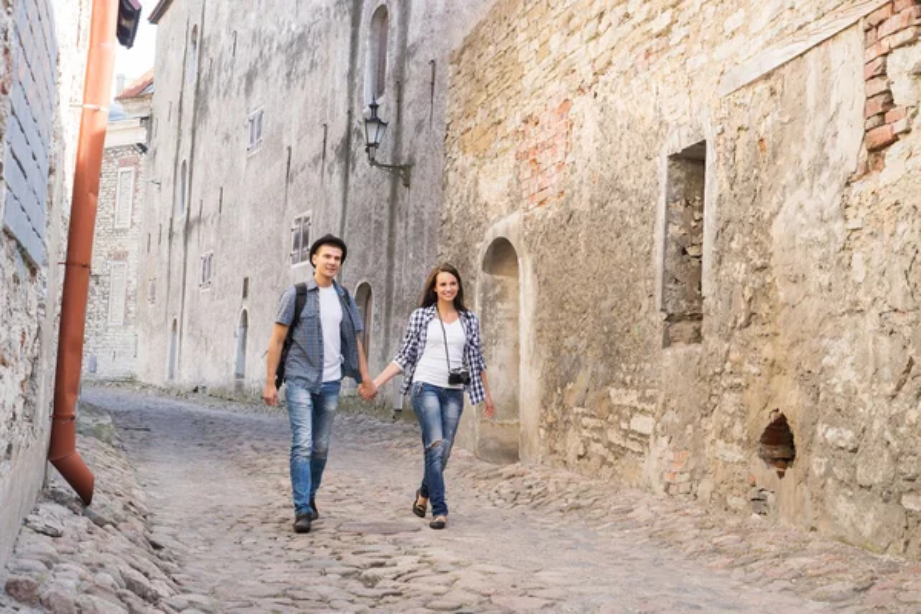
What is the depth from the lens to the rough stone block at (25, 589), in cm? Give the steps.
Edges: (5, 591), (39, 591)
Actual size across the line of sight ≈ 10.2 cm
Size in the image = 39 − 5 = 34 px
Focal length ≈ 1060 px
Distance = focal length × actual size / size in the image = 1060 × 10.2 / 34 = 318.0 cm
